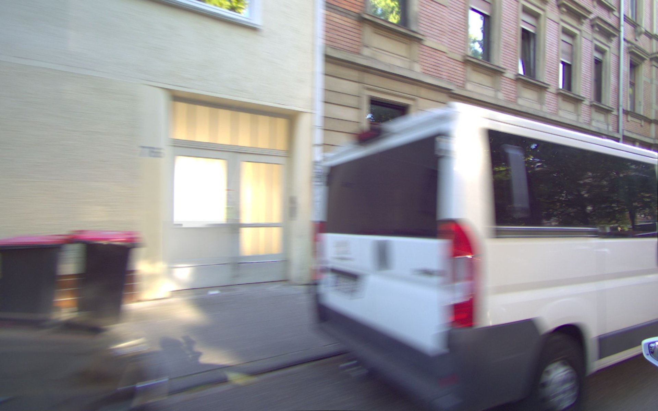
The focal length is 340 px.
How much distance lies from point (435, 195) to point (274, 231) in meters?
5.63

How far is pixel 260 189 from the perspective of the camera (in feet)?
26.9

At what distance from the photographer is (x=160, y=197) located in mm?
5050

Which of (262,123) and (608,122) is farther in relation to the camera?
(608,122)

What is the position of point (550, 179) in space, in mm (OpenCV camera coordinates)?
(1533, -191, 2363)

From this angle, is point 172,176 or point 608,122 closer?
point 172,176

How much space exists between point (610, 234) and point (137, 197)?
5.50 m

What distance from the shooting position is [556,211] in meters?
2.32

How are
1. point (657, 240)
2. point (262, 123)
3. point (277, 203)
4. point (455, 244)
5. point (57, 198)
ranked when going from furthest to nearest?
point (262, 123), point (277, 203), point (57, 198), point (657, 240), point (455, 244)

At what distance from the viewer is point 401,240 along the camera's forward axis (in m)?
2.35

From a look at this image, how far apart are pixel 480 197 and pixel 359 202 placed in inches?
45.9

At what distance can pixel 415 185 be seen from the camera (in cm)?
223

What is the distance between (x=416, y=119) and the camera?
2307 millimetres

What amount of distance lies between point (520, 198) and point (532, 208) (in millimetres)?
151

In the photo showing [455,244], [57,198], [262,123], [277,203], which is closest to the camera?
[455,244]

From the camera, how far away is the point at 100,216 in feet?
15.3

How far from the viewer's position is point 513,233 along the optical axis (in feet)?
6.84

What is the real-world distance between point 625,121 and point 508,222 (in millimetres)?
16217

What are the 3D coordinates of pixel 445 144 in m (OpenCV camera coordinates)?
(0.68, -0.37, 2.03)

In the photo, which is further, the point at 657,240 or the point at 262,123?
the point at 262,123

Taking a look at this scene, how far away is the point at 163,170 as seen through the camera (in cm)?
516

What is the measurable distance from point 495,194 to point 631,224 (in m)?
1.84

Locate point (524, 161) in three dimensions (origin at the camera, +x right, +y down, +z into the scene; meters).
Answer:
(1.30, -0.30, 2.27)
